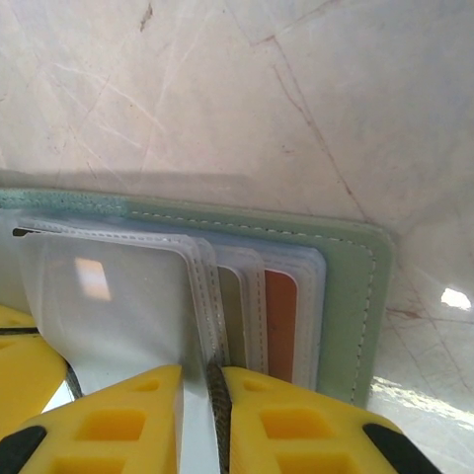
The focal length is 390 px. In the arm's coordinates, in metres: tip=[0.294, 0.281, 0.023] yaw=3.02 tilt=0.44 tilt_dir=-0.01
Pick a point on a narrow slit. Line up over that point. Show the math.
Narrow slit: pixel (198, 395)
Going straight down, the gripper lands at: (203, 382)
Offset right in the picture: about -0.001 m
Offset up in the picture: about -0.005 m
Picture right, in the arm's axes = (cos(yaw), sin(yaw)) = (cos(3.02), sin(3.02)) = (-0.993, 0.121)
Picture up, in the arm's axes = (-sin(yaw), cos(yaw)) = (-0.121, -0.993)
Move = offset right * picture right + offset up * picture up = -0.001 * (-0.993, 0.121) + (-0.005) * (-0.121, -0.993) = (0.002, 0.005) m
Goal = tip + move = (0.294, 0.281) + (0.002, 0.005) = (0.296, 0.286) m
Length of the move = sqrt(0.002^2 + 0.005^2) = 0.005 m
Lined up before moving (within 0.02 m)? 0.005 < 0.02, so yes
